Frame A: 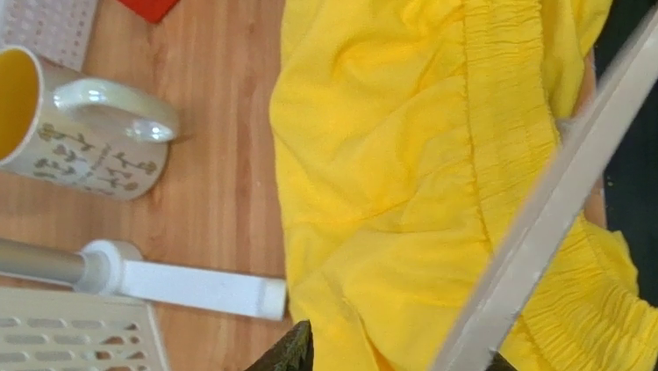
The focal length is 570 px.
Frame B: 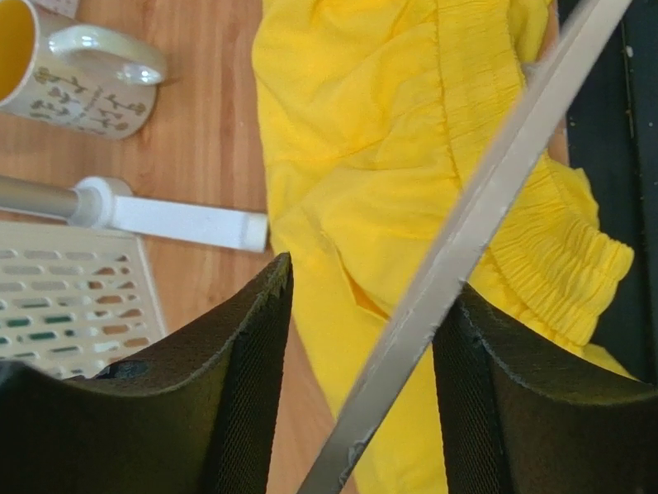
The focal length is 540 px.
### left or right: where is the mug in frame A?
Left

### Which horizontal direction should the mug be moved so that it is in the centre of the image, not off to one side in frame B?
Right

